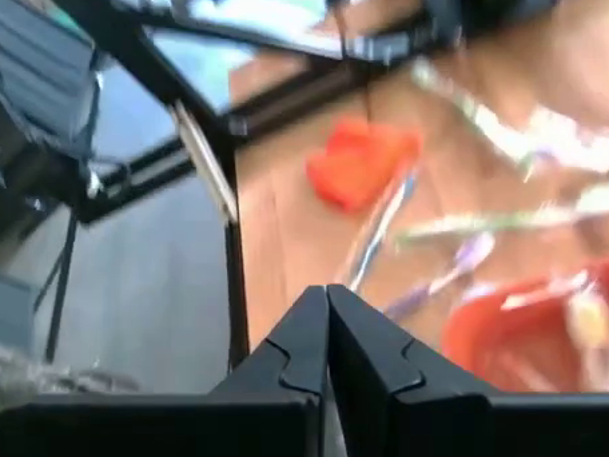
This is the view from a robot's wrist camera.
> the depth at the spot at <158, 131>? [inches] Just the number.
87.8
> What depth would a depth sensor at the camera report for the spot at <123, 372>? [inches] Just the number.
60.9
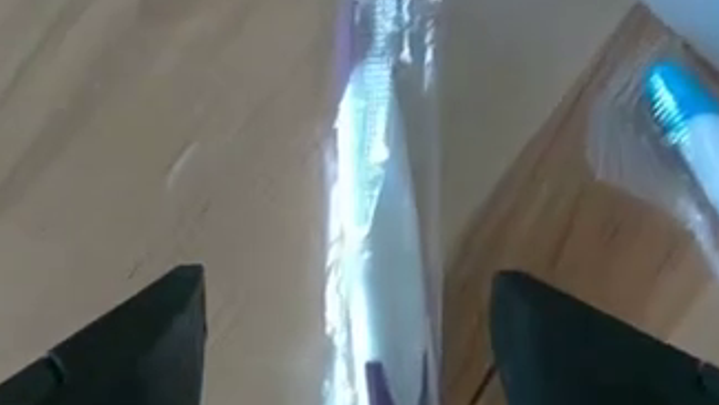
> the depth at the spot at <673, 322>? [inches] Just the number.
5.5
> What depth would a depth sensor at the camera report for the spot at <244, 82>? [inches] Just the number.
4.8
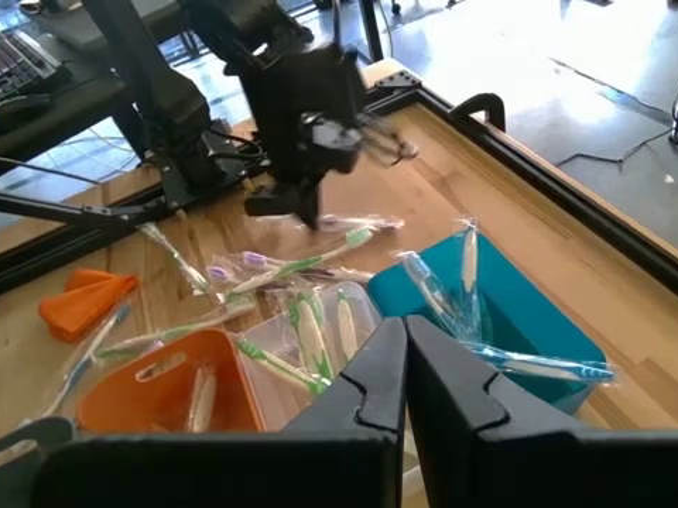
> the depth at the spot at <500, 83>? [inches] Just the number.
89.9
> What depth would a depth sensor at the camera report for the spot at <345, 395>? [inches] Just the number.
2.6
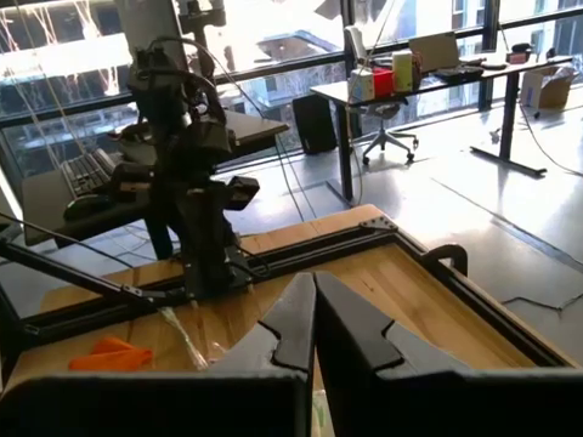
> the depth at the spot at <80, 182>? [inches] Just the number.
45.4
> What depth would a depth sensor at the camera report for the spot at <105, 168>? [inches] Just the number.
48.3
